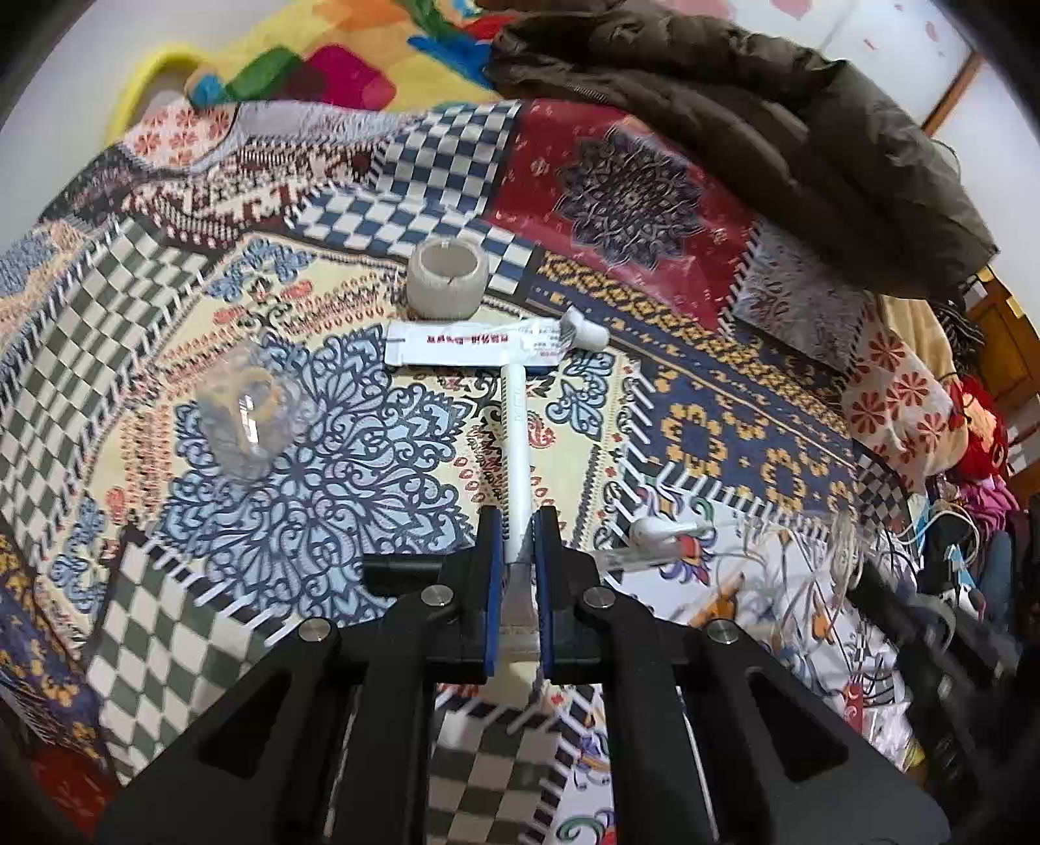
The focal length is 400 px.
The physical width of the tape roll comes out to 0.037 meters.
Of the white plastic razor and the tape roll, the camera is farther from the tape roll.
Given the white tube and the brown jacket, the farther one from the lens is the brown jacket.
